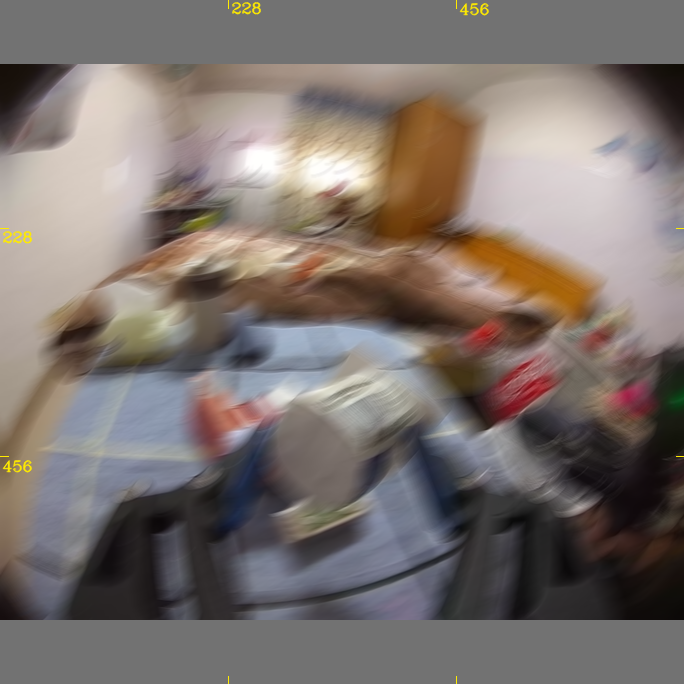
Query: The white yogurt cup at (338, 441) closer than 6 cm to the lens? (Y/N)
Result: N
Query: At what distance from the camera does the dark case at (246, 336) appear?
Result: 39.8 cm.
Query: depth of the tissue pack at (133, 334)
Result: I'd say 30.3 cm.
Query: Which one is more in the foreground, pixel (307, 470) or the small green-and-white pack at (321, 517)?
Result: Pixel (307, 470), by the look of it.
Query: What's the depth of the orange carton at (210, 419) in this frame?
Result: Roughly 22.9 cm.
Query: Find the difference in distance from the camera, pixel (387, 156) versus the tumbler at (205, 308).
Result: by 167.5 cm
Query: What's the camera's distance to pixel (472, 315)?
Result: The camera is 78.6 cm from pixel (472, 315).
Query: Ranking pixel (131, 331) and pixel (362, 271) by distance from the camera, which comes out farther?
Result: That's pixel (362, 271).
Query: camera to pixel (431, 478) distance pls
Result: Around 7.9 cm.
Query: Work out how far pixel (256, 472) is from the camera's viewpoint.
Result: Pixel (256, 472) sits about 8.9 cm away.
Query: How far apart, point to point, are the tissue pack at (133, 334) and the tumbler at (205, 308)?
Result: 12.5 cm
